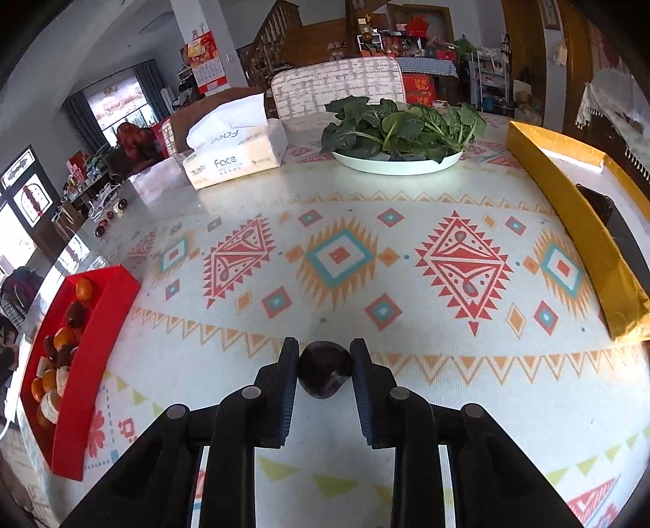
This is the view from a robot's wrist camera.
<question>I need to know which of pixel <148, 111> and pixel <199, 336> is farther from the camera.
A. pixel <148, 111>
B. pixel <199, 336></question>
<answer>A. pixel <148, 111></answer>
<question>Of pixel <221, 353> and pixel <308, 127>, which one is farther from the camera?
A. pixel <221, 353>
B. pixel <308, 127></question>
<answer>B. pixel <308, 127></answer>
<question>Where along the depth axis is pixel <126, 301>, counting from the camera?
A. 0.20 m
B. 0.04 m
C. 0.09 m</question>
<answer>A. 0.20 m</answer>
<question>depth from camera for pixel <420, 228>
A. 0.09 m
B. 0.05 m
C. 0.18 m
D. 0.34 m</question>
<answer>C. 0.18 m</answer>
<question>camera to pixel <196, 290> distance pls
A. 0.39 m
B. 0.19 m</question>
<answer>B. 0.19 m</answer>
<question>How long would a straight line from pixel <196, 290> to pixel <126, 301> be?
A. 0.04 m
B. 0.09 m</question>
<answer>B. 0.09 m</answer>
